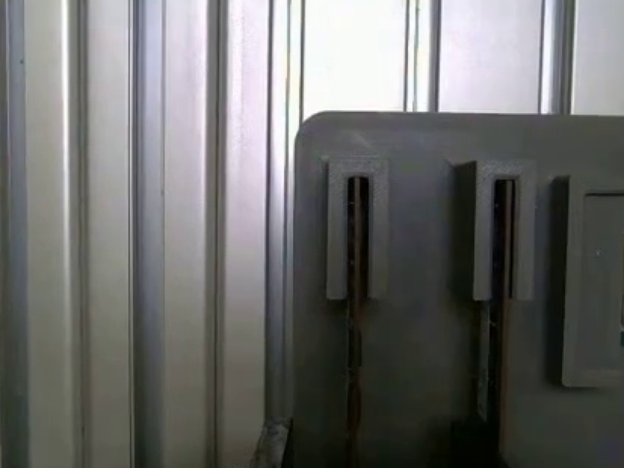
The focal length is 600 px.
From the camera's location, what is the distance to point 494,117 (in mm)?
167

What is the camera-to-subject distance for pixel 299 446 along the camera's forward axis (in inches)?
6.66

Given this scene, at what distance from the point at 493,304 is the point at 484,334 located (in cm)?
1.0

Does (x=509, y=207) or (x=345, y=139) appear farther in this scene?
(x=345, y=139)

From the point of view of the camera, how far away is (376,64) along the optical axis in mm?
173

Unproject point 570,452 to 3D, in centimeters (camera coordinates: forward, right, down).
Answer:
(17.0, 7.6, 6.4)

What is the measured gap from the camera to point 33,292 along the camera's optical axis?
176 mm

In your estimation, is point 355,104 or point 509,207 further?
point 355,104

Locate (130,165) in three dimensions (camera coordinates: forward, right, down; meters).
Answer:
(0.175, -0.052, -0.020)

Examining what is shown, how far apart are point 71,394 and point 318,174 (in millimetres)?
98

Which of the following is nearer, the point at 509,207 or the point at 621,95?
the point at 509,207

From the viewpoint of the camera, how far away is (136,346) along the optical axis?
0.177m

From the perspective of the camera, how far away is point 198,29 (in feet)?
0.569

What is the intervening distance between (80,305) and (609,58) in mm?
171

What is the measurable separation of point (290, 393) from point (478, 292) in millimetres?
63

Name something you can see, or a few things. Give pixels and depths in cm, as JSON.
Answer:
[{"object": "ram", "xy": [355, 337], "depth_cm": 16.7}, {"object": "grey holder", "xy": [419, 163], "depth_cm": 16.7}, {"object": "table", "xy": [27, 184], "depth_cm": 17.5}]

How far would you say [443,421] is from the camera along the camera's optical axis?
170 mm

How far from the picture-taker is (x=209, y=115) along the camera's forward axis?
0.571ft
